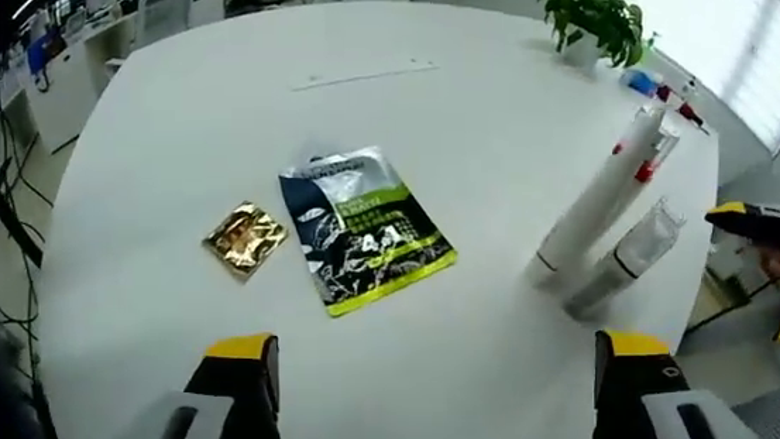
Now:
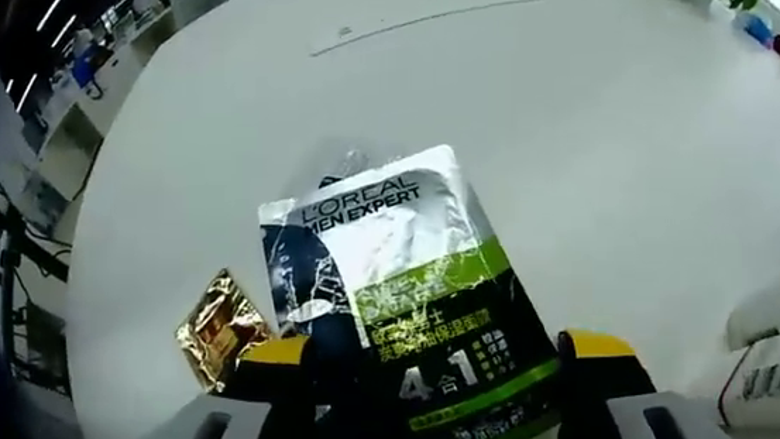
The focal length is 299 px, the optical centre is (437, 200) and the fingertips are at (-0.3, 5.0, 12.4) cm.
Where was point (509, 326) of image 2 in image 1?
[412, 218]
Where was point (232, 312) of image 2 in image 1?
[254, 222]
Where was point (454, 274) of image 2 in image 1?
[384, 196]
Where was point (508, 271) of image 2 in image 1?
[410, 195]
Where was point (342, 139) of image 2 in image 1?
[317, 142]
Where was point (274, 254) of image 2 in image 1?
[287, 190]
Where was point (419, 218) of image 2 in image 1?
[365, 175]
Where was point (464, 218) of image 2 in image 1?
[387, 176]
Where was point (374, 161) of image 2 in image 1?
[339, 151]
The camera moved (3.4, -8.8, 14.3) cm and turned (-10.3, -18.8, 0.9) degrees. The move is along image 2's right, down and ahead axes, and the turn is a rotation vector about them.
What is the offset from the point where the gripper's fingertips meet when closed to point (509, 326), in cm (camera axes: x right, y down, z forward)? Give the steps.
In image 1: (412, 218)
Lens distortion: too large to triangulate
Depth by eye ≈ 11.9 cm
Right of the camera ≈ 3.1 cm
Down from the camera ≈ 5.5 cm
From the fingertips = (right, down, depth) − fingertips = (3.1, 5.5, 11.9) − (-0.3, 5.0, 12.4) = (3.4, 0.5, -0.5) cm
Between the fingers? maybe
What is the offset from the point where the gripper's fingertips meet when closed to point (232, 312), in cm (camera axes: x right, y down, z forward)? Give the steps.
In image 1: (254, 222)
Lens distortion: too large to triangulate
Depth by eye ≈ 13.0 cm
Right of the camera ≈ -11.6 cm
Down from the camera ≈ 6.3 cm
From the fingertips = (right, down, depth) − fingertips = (-11.6, 6.3, 13.0) − (-0.3, 5.0, 12.4) = (-11.3, 1.3, 0.6) cm
Between the fingers? no
